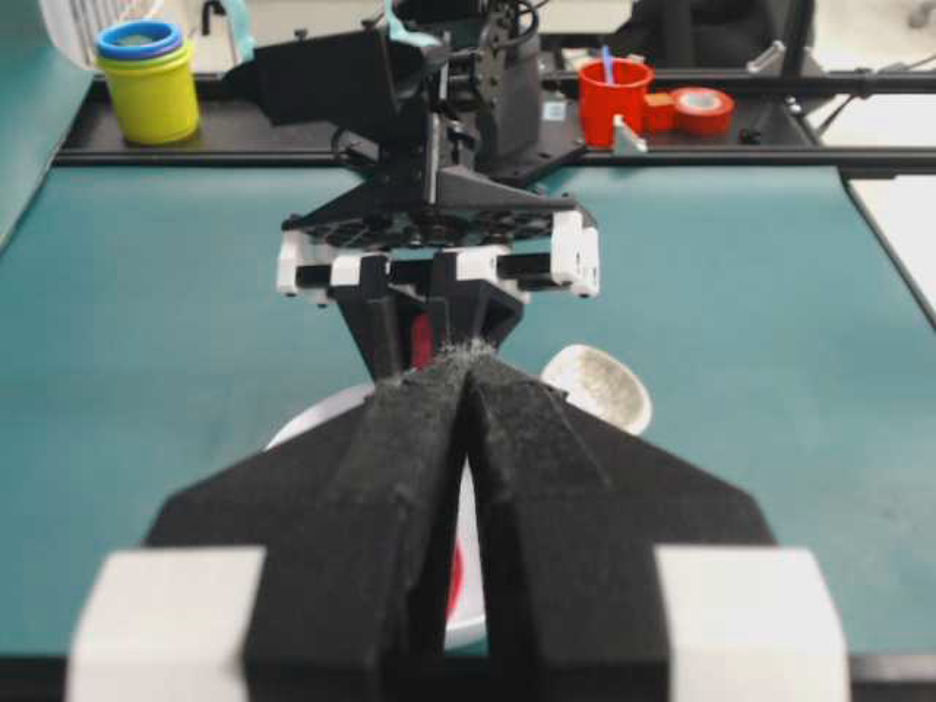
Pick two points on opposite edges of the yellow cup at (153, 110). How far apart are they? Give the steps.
True size ≈ 7.3 cm
Edge pixels: (145, 60), (159, 144)
Apparent size = sqrt((159 - 145)^2 + (144 - 60)^2) = 85 px
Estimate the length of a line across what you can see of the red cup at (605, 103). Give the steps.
True size ≈ 6.0 cm
Edge pixels: (579, 103), (644, 103)
Apparent size = 644 - 579 = 65 px
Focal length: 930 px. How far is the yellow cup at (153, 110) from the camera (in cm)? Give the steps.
Depth = focal length * true size / apparent size = 930 * 7.3 / 85 = 79.9 cm
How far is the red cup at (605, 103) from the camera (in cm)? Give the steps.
Depth = focal length * true size / apparent size = 930 * 6.0 / 65 = 85.8 cm
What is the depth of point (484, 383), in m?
0.095
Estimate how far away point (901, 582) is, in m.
0.462
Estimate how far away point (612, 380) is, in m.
0.542
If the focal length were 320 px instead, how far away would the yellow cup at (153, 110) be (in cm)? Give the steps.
Depth = focal length * true size / apparent size = 320 * 7.3 / 85 = 27.5 cm
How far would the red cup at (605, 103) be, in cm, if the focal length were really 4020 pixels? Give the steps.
Depth = focal length * true size / apparent size = 4020 * 6.0 / 65 = 371.1 cm
